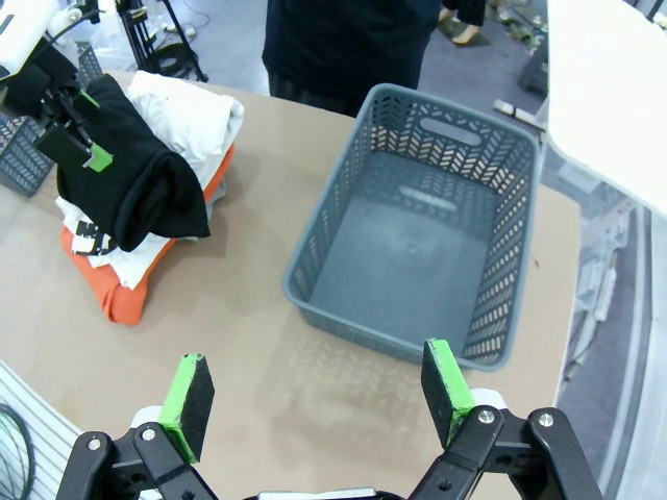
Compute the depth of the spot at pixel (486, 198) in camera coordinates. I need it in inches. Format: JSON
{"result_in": 20.5}
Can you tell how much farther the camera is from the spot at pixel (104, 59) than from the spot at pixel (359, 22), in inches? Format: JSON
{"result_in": 49.8}
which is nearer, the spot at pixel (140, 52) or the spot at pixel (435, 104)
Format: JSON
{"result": "spot at pixel (435, 104)"}
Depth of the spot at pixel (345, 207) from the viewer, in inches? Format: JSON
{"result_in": 19.5}
